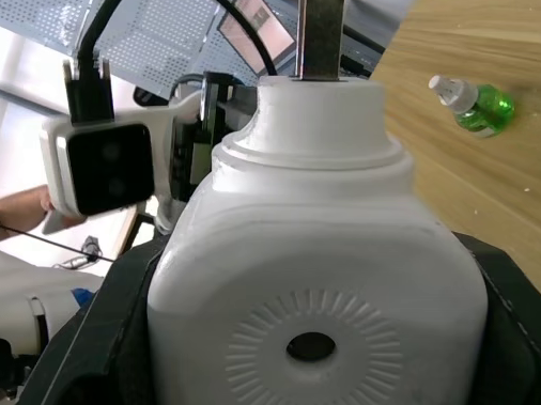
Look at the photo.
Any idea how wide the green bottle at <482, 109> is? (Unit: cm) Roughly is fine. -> 4 cm
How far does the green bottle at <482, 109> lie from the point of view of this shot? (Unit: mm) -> 404 mm
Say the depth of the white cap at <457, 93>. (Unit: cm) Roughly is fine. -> 40 cm
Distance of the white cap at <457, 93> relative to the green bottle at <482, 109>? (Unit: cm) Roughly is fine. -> 3 cm
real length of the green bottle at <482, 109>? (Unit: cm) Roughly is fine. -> 9 cm
